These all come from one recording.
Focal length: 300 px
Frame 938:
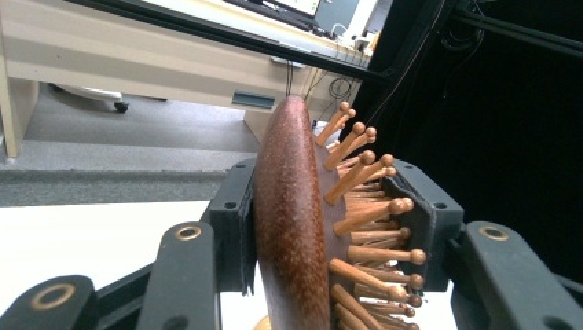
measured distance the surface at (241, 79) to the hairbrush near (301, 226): 135.7 centimeters
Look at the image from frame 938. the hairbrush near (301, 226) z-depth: 7.0 centimeters
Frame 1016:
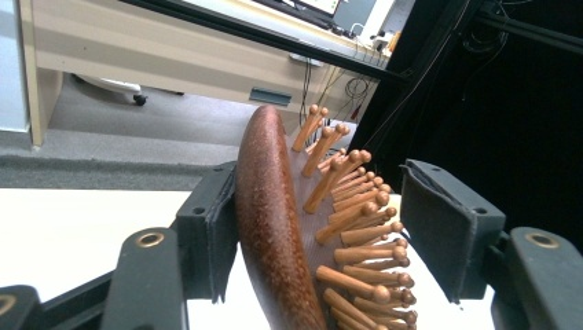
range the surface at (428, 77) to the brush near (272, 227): 139.6 centimeters
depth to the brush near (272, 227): 5.3 centimeters
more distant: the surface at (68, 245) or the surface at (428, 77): the surface at (428, 77)
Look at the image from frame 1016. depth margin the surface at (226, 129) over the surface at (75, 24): 80.7 centimeters
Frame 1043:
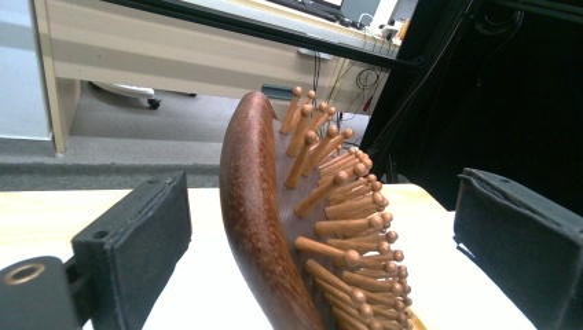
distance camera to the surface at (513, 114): 117.3 centimeters
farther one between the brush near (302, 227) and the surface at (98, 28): the surface at (98, 28)
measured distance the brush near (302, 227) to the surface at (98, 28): 126.4 centimeters
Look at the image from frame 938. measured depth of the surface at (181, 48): 116.1 centimeters
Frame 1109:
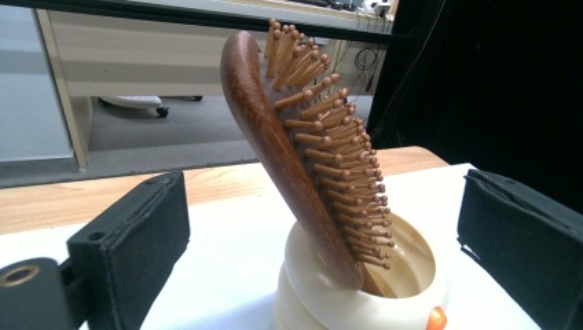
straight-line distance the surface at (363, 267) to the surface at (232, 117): 183.3 centimeters
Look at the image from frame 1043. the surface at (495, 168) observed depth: 123.6 centimeters
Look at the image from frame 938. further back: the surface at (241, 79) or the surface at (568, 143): the surface at (241, 79)
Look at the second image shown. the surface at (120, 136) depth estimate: 137.0 centimeters
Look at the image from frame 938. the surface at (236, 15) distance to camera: 116.1 centimeters
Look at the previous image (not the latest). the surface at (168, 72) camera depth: 120.1 centimeters
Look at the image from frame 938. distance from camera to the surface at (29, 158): 113.1 centimeters
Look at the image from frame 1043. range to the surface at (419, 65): 125.1 centimeters
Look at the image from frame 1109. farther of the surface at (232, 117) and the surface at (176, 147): the surface at (232, 117)
